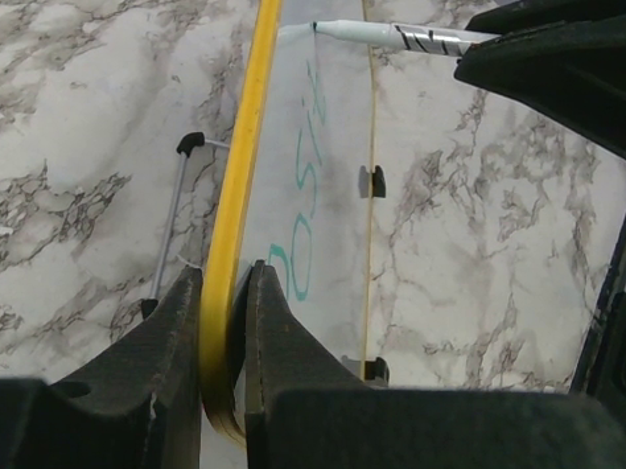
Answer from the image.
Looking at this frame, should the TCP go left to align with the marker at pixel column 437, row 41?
no
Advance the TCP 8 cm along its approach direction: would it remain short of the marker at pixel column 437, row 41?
yes
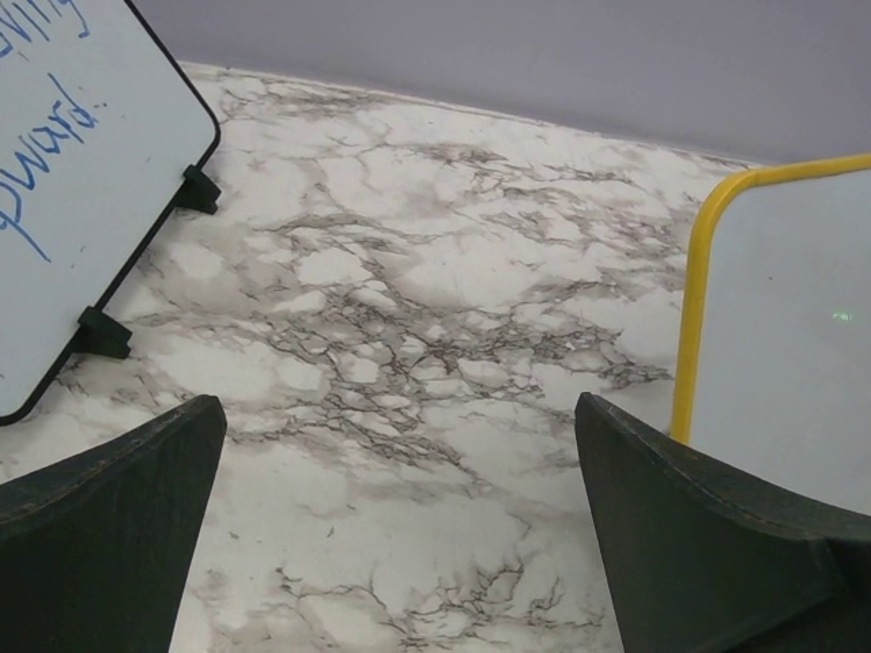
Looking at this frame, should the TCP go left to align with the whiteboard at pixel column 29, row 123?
yes
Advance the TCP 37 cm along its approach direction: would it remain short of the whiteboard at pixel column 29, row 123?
no
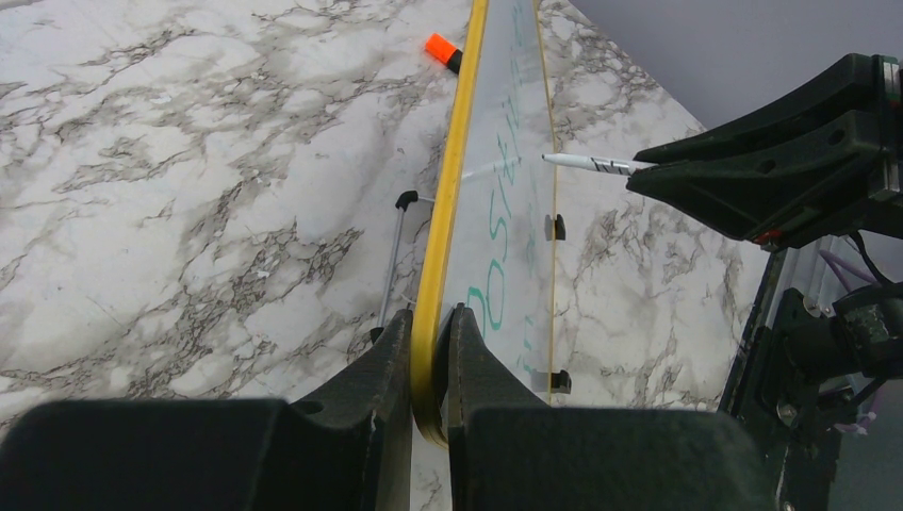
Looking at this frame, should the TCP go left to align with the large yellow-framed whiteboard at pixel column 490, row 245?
no
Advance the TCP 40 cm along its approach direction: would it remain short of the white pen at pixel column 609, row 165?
no
